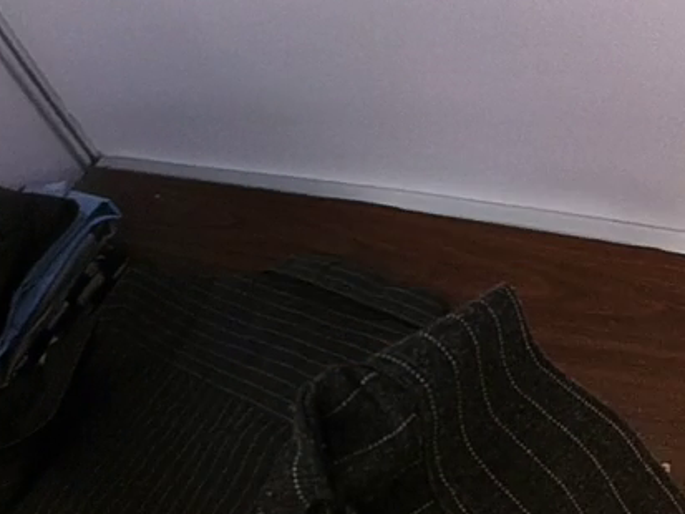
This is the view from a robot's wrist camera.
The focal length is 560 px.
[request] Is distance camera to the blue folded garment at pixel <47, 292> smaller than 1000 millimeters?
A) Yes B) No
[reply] A
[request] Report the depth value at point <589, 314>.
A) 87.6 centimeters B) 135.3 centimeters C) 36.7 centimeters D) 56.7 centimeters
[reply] C
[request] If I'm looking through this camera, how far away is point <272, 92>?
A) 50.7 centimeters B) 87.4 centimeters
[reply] A
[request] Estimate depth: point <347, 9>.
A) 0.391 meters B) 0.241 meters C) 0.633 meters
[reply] A
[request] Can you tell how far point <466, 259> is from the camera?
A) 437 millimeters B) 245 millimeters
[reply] A
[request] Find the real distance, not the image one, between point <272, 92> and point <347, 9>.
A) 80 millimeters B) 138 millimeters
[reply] B
